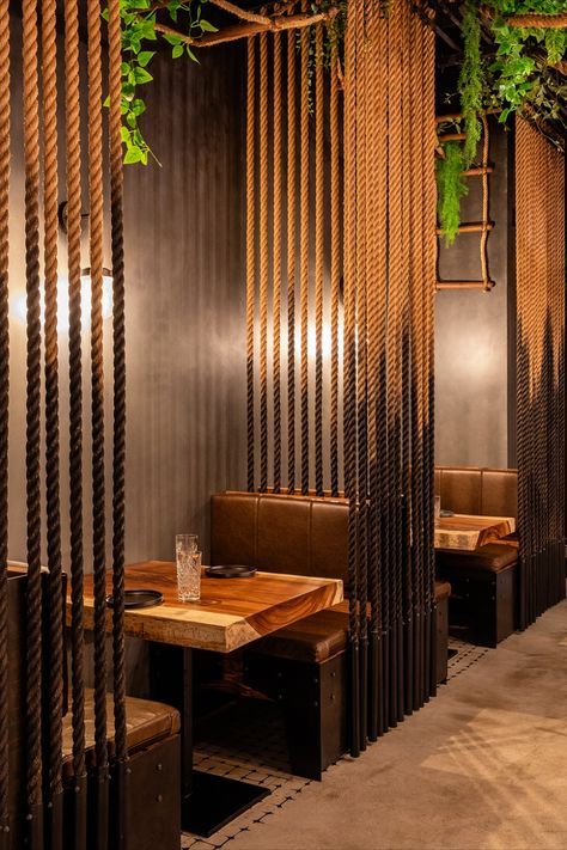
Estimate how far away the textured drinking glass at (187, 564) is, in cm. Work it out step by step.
Edges: (188, 534), (188, 602)
True size ≈ 22.3 cm
Apparent size = 602 − 534 = 68 px
Focal length ≈ 880 px
Distance from the camera = focal length × true size / apparent size = 880 × 22.3 / 68 = 288.6 cm
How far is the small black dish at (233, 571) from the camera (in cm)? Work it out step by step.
Edges: (205, 572), (255, 572)
True size ≈ 18.5 cm
Apparent size = 255 − 205 = 50 px
Distance from the camera = focal length × true size / apparent size = 880 × 18.5 / 50 = 325.6 cm
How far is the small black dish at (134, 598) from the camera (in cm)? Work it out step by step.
Edges: (106, 600), (163, 598)
True size ≈ 18.0 cm
Apparent size = √((163 − 106)² + (600 − 598)²) = 57 px
Distance from the camera = focal length × true size / apparent size = 880 × 18.0 / 57 = 277.9 cm
